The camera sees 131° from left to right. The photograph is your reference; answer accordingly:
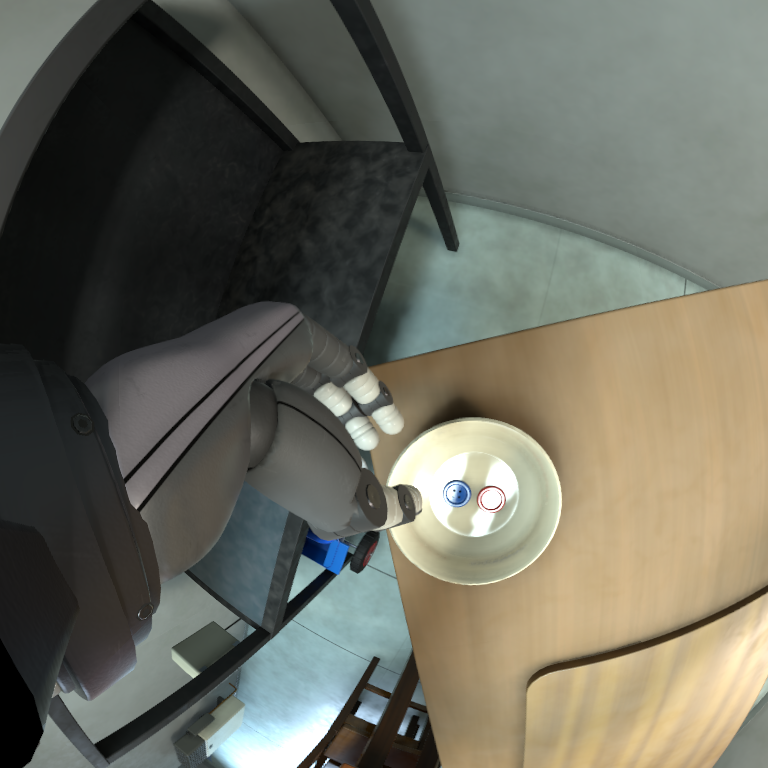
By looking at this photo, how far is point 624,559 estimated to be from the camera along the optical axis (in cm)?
19.5

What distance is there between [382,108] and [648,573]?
1.137 meters

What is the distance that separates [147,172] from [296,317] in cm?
68.4

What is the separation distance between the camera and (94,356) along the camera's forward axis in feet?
1.652

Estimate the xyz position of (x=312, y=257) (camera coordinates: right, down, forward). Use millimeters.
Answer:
(-160, -283, 708)

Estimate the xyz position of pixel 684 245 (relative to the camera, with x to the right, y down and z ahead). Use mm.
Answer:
(1008, -465, 743)

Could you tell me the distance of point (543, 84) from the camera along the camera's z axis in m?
0.475

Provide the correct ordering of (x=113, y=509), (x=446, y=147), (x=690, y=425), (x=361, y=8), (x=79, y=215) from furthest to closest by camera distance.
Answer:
1. (x=446, y=147)
2. (x=79, y=215)
3. (x=361, y=8)
4. (x=690, y=425)
5. (x=113, y=509)

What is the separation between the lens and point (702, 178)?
45.3cm

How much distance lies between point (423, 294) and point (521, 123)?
0.718m

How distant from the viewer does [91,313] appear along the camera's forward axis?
1.544 ft

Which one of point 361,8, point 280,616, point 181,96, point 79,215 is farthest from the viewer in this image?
point 280,616

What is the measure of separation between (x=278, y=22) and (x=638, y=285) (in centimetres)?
140.6

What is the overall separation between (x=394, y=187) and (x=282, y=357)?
27.59 inches

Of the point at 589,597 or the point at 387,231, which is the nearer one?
the point at 589,597

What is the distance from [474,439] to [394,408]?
3.19 inches

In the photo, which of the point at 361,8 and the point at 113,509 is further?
the point at 361,8

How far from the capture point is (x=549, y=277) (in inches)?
42.88

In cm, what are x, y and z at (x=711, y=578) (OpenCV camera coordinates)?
(29.3, 17.4, 16.1)

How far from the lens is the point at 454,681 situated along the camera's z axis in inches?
9.13

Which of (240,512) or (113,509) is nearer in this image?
(113,509)

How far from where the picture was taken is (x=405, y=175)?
64.4 cm

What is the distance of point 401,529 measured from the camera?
226 millimetres
